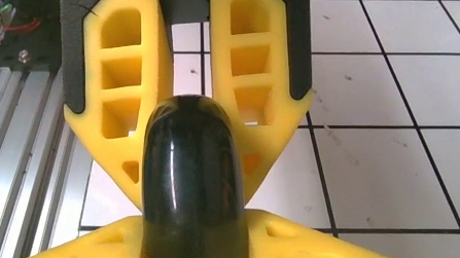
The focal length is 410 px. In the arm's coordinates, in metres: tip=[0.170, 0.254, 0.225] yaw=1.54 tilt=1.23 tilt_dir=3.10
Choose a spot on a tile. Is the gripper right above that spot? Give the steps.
Tile: at (382, 182)
Going straight down, the gripper lands at: (195, 236)
Error right in the image ~ 0.170 m
Error up in the image ~ 0.138 m
Image right, in the arm's axes = (cos(yaw), sin(yaw)) = (cos(1.54), sin(1.54)) = (0.031, 1.000)
Image up, in the arm's axes = (-sin(yaw), cos(yaw)) = (-1.000, 0.031)
Move = error right * image right + error up * image up = 0.170 * (0.031, 1.000) + 0.138 * (-1.000, 0.031) = (-0.133, 0.174) m
Goal = tip + move = (0.170, 0.254) + (-0.133, 0.174) = (0.037, 0.428) m
Distance to move = sqrt((-0.133)**2 + 0.174**2) = 0.219 m
Lined up (within 0.02 m)? 0.219 >= 0.02, so no
